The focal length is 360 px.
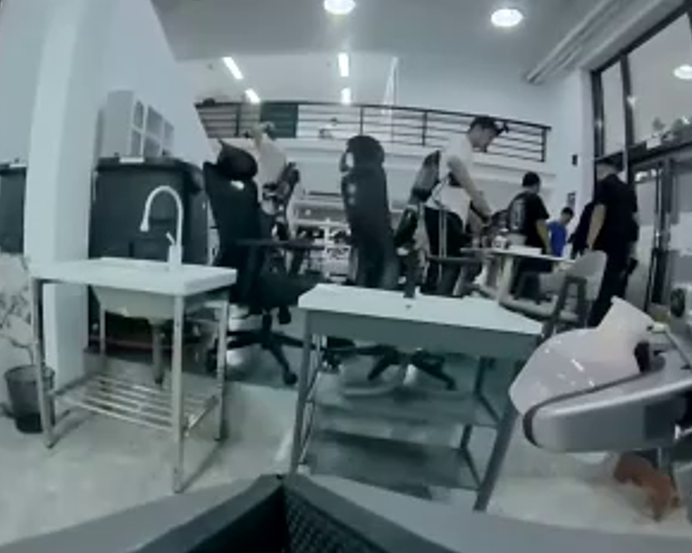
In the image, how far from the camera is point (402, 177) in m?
6.242

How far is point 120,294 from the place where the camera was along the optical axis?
3.479 ft

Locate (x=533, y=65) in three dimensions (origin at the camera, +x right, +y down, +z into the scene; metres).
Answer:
(3.690, -3.968, 6.183)

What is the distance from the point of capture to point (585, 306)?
1701 millimetres

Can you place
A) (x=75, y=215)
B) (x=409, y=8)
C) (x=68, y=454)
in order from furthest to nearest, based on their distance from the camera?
(x=409, y=8) → (x=75, y=215) → (x=68, y=454)

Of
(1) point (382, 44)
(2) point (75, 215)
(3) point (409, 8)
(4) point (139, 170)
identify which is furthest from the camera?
(1) point (382, 44)

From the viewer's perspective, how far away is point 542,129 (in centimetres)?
628.0

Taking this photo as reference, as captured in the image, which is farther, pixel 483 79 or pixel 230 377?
pixel 483 79

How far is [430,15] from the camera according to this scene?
5445 mm

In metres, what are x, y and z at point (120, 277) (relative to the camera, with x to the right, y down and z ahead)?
(-0.723, 0.001, 1.013)

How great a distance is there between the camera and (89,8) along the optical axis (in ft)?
3.976

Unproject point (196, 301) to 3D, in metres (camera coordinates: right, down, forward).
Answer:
(-0.559, 0.095, 1.271)

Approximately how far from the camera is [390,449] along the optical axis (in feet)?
4.377

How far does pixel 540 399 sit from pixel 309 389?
3.502 feet

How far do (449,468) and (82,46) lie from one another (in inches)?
94.39

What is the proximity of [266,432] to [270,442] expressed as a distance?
52 mm

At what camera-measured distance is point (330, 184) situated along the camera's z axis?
21.566 feet

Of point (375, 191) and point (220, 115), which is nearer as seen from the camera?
point (375, 191)

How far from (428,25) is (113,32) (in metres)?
5.295

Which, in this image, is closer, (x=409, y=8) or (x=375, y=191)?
(x=375, y=191)

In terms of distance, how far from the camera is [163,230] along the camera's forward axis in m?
1.581

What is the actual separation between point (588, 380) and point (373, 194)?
1359 millimetres

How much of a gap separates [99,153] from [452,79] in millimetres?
6145
